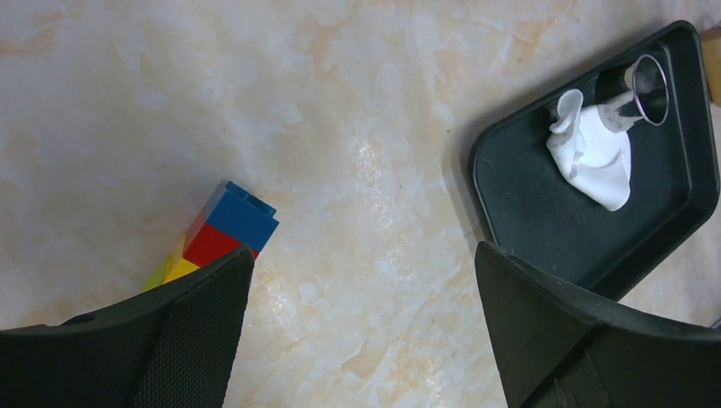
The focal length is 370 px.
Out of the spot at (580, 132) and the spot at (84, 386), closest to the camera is the spot at (84, 386).
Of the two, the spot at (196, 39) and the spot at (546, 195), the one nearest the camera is the spot at (196, 39).
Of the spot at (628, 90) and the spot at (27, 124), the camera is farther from the spot at (628, 90).
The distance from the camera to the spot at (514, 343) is 10.9 centimeters.
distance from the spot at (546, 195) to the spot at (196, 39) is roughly 32.8 centimeters
